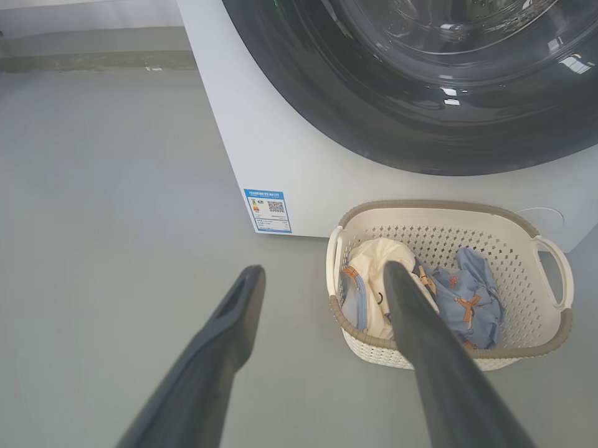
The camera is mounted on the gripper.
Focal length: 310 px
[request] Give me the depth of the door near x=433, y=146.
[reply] Approx. 13.4 in.
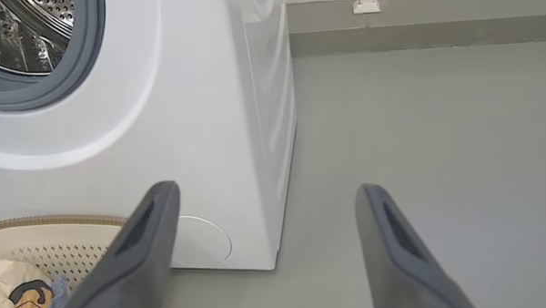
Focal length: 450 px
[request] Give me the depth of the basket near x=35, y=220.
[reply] Approx. 23.7 in.
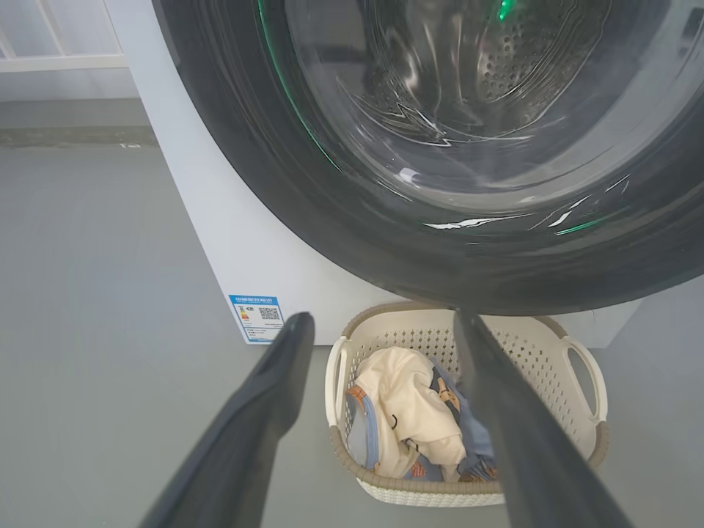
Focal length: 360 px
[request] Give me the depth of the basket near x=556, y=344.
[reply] Approx. 16.6 in.
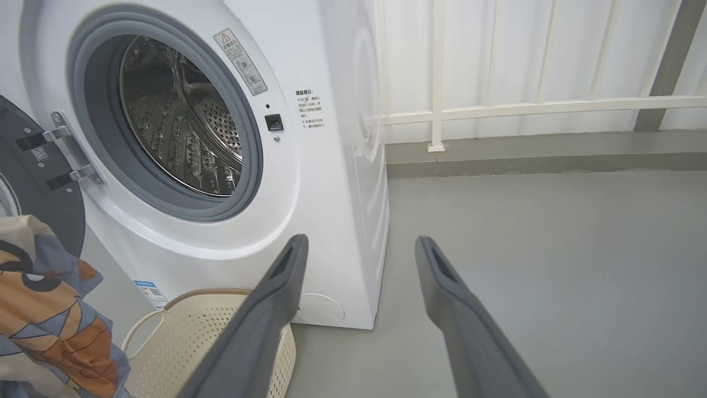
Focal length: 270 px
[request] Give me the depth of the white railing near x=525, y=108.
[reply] Approx. 40.1 in.
